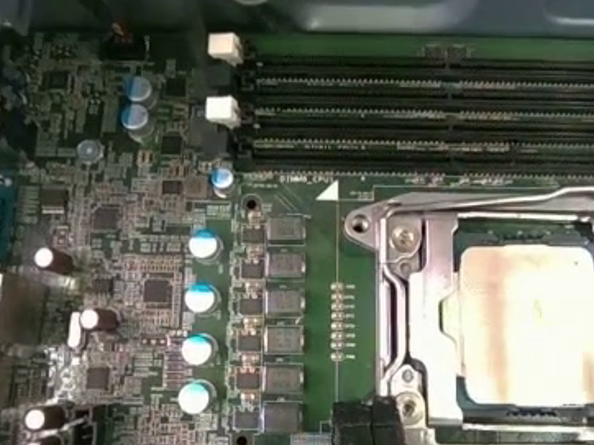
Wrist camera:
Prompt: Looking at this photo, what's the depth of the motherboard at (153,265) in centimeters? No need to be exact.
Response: 19 cm.

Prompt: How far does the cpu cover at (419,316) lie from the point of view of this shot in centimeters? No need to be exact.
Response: 18 cm.

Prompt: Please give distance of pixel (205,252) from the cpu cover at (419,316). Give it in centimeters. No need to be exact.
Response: 6 cm.

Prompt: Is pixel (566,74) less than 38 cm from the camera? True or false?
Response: True.

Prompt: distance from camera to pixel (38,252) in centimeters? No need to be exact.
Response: 19 cm.

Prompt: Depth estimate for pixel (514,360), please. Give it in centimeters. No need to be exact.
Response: 18 cm.

